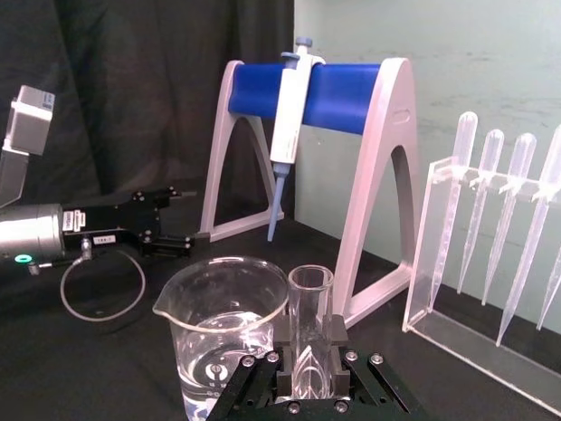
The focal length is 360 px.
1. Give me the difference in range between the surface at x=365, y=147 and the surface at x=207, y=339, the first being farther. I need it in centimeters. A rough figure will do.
approximately 12cm
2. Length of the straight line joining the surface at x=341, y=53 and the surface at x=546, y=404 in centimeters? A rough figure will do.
approximately 75cm
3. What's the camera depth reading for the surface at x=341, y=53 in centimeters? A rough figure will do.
approximately 83cm
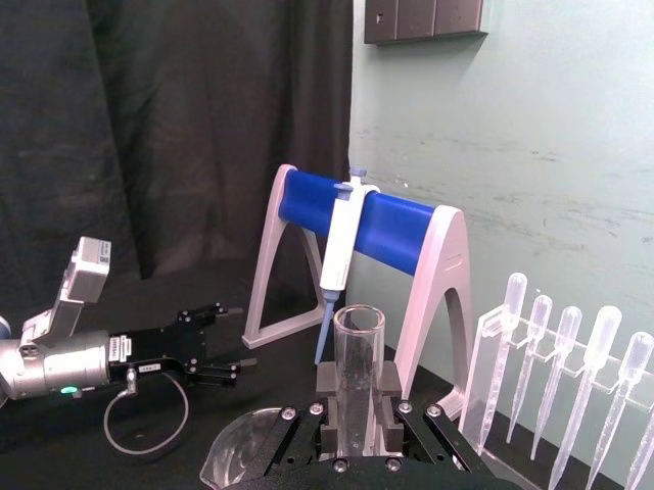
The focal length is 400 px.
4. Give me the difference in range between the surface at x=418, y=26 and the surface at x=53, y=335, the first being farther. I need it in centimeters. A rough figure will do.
approximately 38cm
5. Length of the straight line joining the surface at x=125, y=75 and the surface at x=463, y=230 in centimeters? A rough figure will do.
approximately 65cm
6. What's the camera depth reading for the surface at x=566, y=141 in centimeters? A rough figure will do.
approximately 63cm
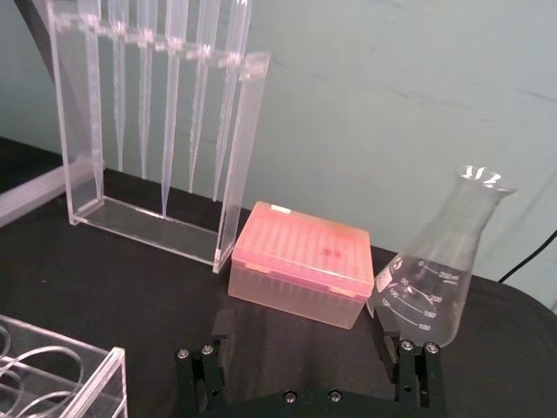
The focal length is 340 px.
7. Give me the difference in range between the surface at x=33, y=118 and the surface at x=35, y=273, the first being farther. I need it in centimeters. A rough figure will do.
approximately 49cm
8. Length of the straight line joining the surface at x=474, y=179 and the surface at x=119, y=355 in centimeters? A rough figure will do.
approximately 24cm
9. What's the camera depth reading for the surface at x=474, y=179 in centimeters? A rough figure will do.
approximately 23cm
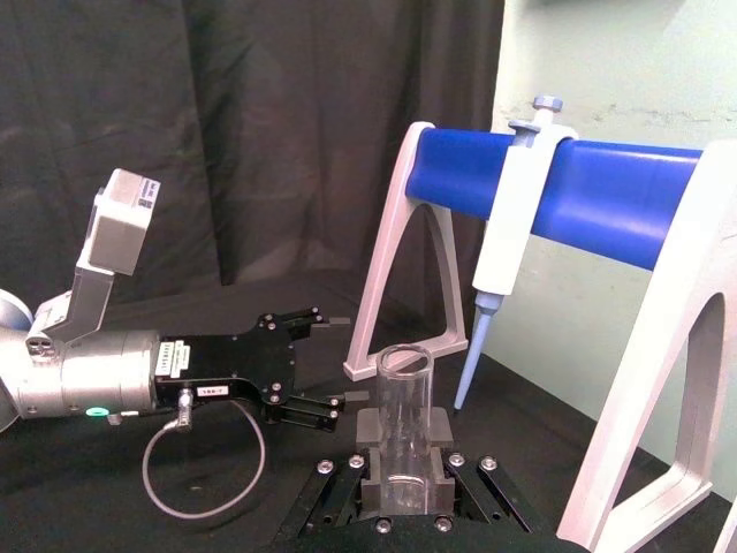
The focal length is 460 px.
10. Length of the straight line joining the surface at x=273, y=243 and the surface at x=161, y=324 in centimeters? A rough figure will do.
approximately 24cm
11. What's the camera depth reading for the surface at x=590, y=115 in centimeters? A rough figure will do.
approximately 69cm
